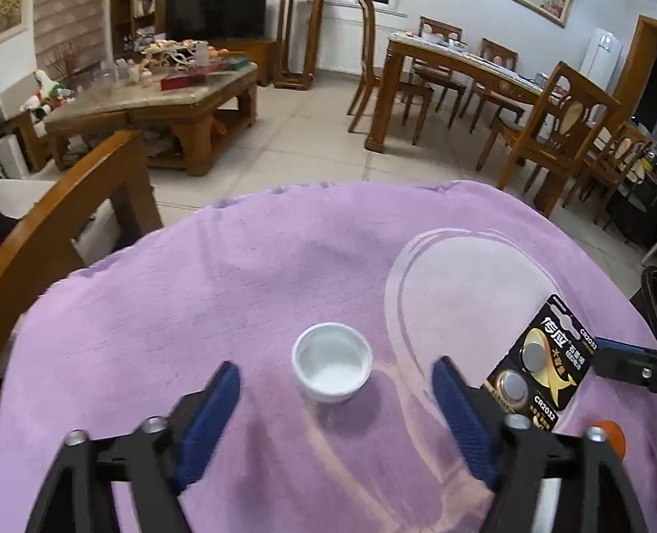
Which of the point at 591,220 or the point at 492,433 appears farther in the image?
the point at 591,220

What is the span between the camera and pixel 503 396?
0.135 metres

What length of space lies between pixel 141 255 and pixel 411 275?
17.2 cm

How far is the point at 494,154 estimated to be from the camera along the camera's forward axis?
2333mm

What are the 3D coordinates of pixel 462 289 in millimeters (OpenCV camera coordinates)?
(87, 14, 182)

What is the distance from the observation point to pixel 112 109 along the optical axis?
1.182m

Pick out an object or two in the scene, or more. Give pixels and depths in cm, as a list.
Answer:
- white cap [331, 368]: 13.2 cm
- bench [196, 301]: 15.1 cm

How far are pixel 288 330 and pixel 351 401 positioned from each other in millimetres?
47

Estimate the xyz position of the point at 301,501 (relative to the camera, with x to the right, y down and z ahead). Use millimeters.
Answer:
(-12, 95, 95)

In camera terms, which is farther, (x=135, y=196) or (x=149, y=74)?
(x=149, y=74)

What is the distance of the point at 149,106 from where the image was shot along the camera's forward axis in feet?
3.845

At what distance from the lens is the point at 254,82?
1700 millimetres

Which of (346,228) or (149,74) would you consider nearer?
(346,228)

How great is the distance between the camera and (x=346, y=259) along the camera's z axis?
0.185 meters

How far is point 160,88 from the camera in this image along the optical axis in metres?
1.281

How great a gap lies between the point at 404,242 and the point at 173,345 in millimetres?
157

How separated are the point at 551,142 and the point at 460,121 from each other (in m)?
1.658

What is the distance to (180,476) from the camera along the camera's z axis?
58 millimetres
